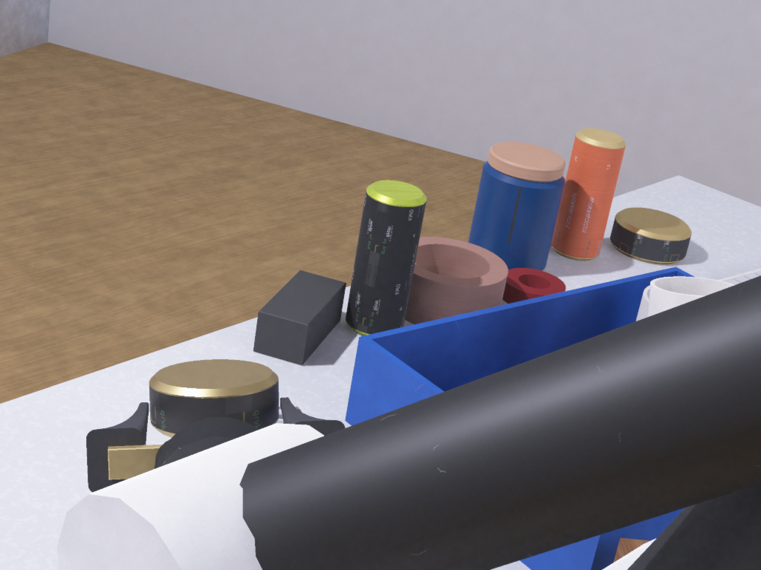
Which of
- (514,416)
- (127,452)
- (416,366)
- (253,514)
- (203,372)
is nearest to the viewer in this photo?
(514,416)

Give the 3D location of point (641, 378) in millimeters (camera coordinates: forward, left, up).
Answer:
(534, -102, -37)

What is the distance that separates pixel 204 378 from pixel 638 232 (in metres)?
0.71

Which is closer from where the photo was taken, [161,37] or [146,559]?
[146,559]

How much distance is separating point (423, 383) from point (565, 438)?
1.494ft

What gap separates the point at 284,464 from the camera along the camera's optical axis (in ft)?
1.97

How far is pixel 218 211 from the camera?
378.1 centimetres

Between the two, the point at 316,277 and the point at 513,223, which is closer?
the point at 316,277

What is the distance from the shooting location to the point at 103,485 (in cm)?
78.1

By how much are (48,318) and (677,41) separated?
2.15 meters

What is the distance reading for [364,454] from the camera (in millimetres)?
579

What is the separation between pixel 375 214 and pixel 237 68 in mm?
3678

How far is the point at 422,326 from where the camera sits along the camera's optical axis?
1.08 metres

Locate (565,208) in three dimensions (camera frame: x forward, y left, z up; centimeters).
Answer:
(144.3, -19.5, 8.1)

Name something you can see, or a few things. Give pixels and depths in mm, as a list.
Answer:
- box (299, 317): 1143 mm

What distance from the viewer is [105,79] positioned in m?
4.70

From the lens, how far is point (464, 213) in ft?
13.34

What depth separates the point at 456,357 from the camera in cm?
112.1
